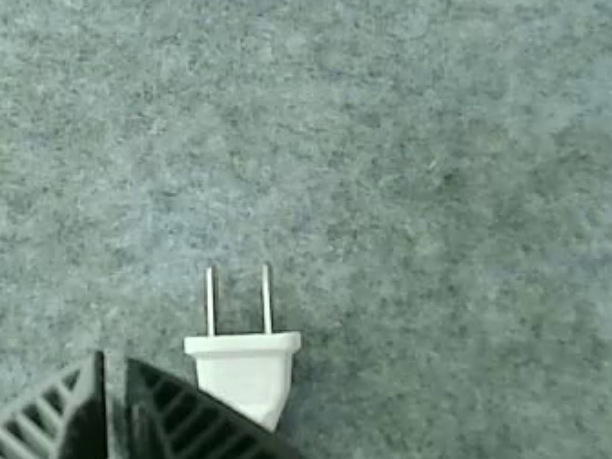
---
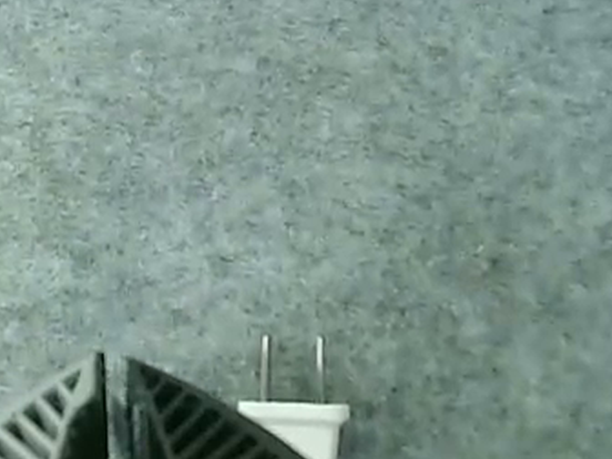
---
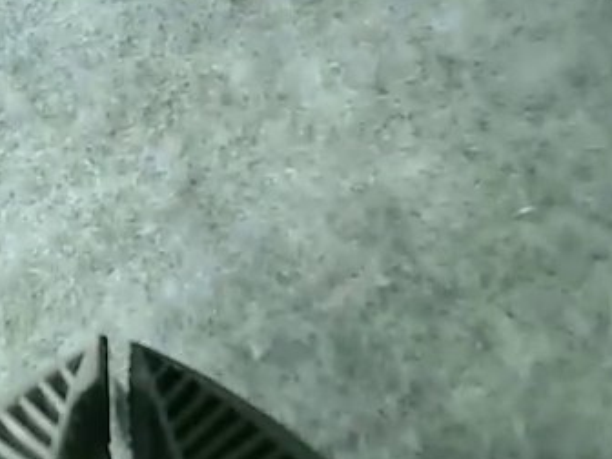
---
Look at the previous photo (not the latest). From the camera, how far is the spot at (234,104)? 21 centimeters.
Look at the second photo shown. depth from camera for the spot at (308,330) 19 centimeters.
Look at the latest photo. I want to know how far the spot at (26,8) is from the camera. 18 centimeters.
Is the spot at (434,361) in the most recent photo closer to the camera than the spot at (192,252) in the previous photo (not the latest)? Yes.
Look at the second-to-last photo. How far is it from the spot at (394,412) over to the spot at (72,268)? 8 centimeters.
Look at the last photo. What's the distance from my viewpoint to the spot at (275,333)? 15 centimeters.
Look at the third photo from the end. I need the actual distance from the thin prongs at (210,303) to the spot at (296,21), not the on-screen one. 8 centimeters.
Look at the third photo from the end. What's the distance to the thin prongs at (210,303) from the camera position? 17 centimeters.
